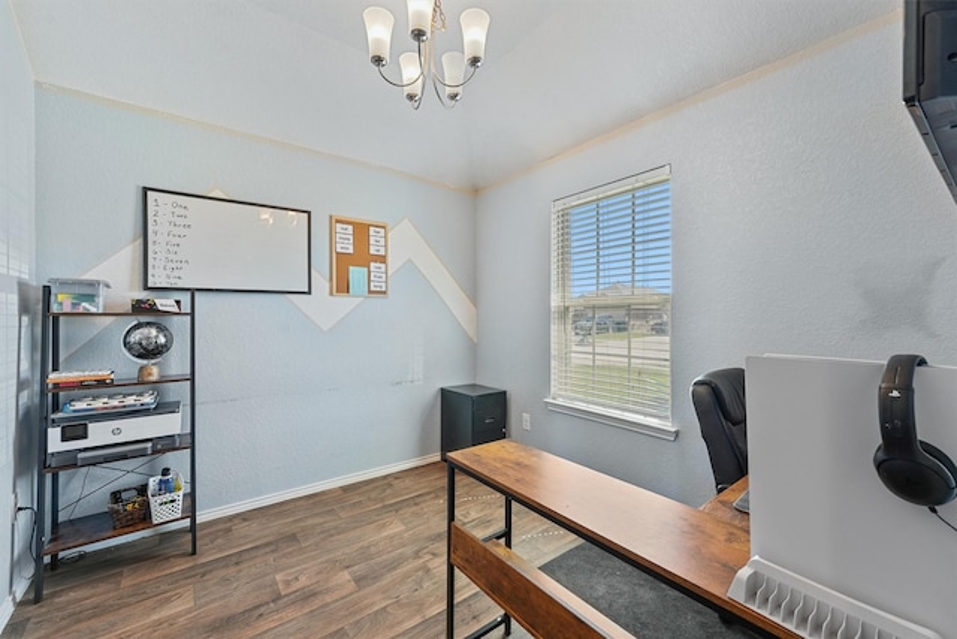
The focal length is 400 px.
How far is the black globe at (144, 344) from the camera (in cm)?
213.1
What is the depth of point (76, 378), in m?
1.882
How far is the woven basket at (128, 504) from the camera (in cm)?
207.6
